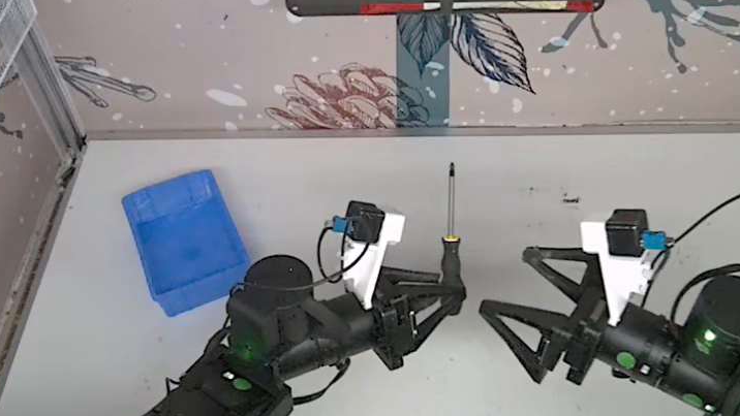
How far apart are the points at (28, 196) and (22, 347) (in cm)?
28.3
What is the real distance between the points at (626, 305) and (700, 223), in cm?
9.3
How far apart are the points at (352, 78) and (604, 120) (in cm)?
43.2
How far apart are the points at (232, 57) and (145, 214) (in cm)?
27.8
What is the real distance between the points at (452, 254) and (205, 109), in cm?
66.2
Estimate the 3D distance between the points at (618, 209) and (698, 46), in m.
0.67
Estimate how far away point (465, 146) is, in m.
1.26
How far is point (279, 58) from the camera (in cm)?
118.4
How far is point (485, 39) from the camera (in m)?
1.16
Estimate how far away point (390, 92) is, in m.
1.23
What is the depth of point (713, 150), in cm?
121.5
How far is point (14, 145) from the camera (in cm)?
113.0
